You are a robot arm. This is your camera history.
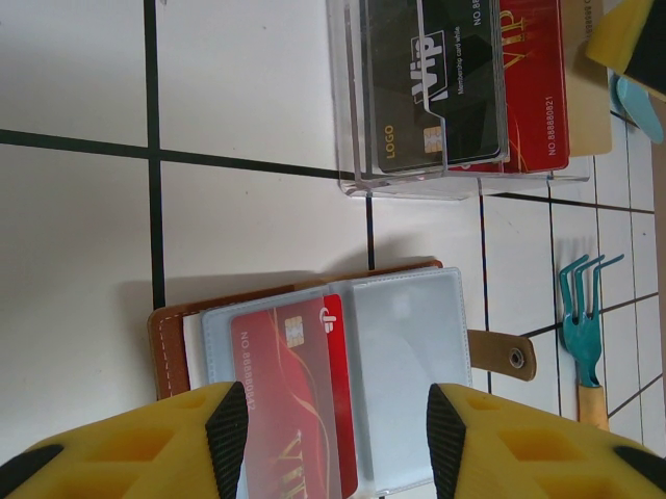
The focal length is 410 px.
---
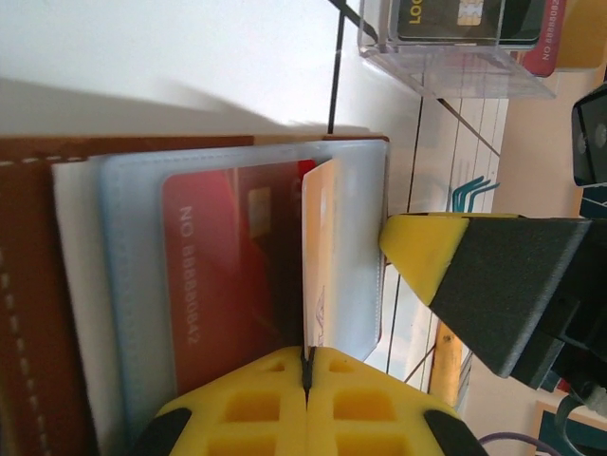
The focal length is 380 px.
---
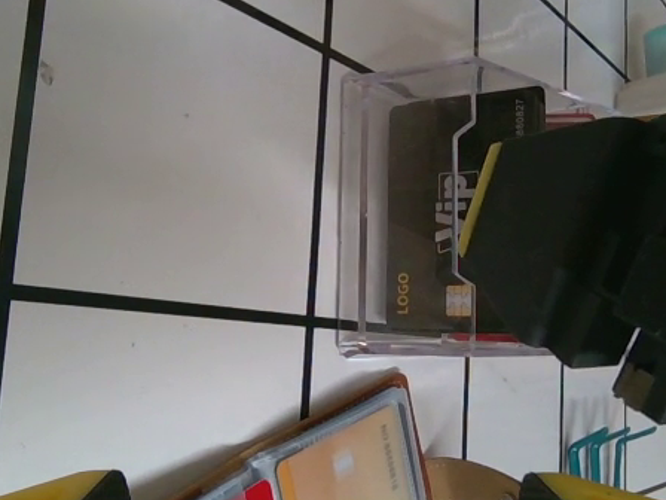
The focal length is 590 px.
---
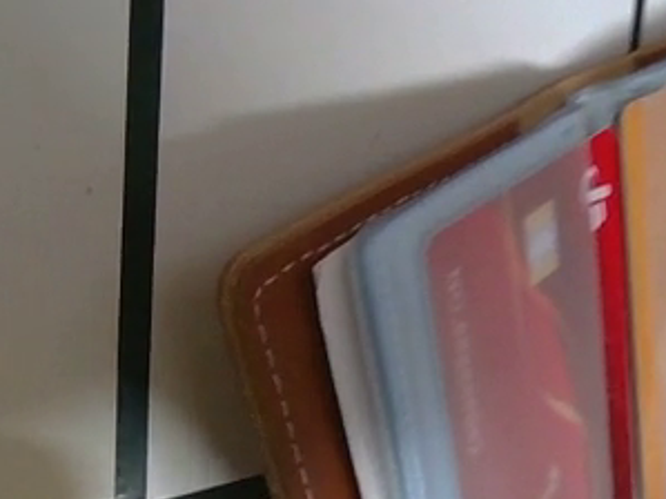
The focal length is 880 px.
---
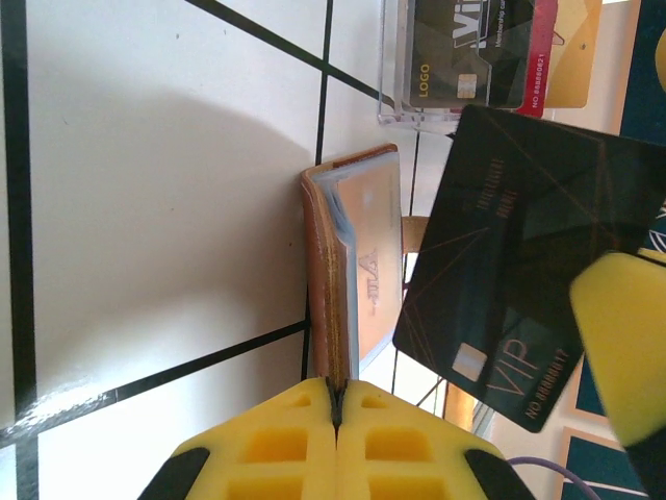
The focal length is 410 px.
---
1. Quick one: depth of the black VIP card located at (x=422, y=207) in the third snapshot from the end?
That's 222 mm.
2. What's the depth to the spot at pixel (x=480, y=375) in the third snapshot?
About 279 mm from the camera.
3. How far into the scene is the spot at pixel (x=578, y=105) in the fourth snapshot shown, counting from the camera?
Estimated at 138 mm.
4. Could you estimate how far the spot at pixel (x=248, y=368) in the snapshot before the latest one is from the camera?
About 94 mm.
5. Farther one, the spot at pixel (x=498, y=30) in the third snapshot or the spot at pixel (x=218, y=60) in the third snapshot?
The spot at pixel (x=498, y=30) in the third snapshot is the farther one.
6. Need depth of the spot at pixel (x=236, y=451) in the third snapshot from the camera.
Roughly 178 mm.
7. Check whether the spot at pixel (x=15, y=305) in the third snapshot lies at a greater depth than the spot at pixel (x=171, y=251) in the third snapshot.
nope
